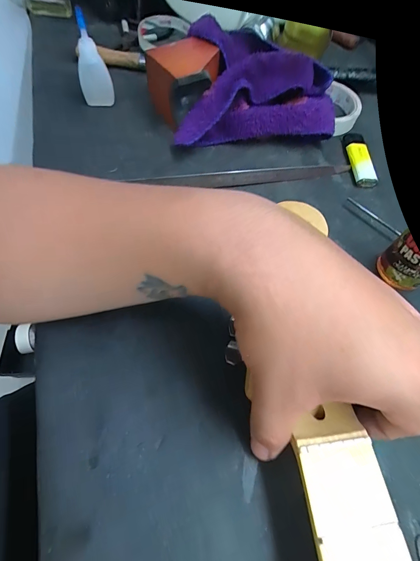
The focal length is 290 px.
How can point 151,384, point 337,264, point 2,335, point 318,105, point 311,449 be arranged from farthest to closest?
point 2,335 → point 318,105 → point 151,384 → point 311,449 → point 337,264

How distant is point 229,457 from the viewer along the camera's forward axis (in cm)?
18.5

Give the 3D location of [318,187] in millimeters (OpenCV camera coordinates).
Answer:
(115, -97, 306)

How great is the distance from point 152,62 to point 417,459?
0.411m

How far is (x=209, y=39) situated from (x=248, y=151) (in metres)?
0.119

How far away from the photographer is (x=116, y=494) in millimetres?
171

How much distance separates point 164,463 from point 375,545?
0.116 metres

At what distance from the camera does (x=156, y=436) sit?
0.188 meters

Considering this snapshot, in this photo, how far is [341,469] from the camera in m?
0.154

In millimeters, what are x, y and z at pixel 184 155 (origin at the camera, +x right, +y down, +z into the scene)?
(-29, -137, 319)

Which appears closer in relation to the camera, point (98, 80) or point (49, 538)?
point (49, 538)

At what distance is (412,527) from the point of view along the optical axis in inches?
6.76

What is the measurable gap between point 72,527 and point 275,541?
0.114 meters

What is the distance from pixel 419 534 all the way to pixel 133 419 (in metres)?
0.184

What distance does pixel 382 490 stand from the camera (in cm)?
15.2

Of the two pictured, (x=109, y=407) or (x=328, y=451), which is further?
(x=109, y=407)

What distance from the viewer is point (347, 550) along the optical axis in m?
0.139

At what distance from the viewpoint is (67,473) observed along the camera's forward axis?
174 millimetres

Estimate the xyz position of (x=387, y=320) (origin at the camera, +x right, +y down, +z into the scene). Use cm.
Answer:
(7.9, 1.8, 12.9)

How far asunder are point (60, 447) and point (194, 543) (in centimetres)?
9.7

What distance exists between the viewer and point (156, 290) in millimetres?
158

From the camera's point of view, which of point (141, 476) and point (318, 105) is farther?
point (318, 105)

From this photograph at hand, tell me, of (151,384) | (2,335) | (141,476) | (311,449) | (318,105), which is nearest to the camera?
(311,449)
